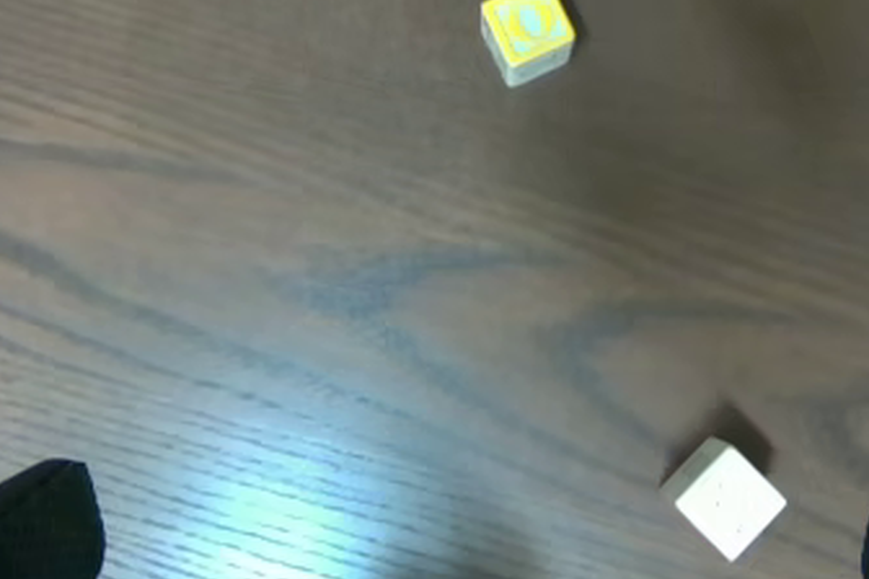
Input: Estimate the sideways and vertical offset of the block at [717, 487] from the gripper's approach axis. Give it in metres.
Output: The gripper should go 0.090 metres to the right and 0.156 metres down.
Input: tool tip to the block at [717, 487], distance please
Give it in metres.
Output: About 0.244 metres straight-line.
